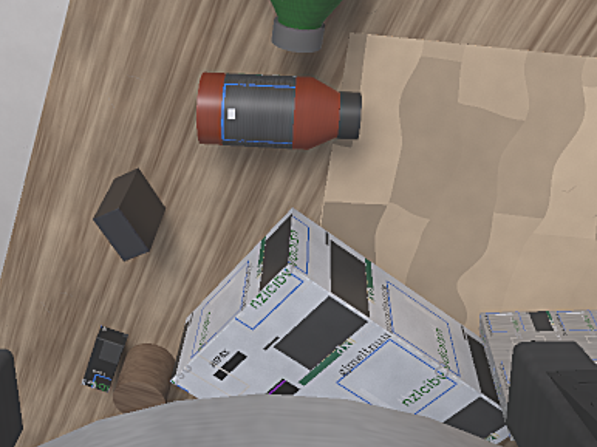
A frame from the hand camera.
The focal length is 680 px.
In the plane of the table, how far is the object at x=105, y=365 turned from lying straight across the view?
~68 degrees.
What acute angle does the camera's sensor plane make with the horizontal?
~34 degrees.
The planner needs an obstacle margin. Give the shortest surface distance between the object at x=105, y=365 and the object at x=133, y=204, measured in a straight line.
~12 centimetres.
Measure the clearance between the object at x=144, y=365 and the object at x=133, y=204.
~13 centimetres.
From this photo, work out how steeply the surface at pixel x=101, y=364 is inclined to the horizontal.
~0 degrees.
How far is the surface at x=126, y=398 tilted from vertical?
~90 degrees.
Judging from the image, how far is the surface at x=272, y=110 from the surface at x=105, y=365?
~29 centimetres.
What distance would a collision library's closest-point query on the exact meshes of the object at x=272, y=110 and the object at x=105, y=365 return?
~21 centimetres.
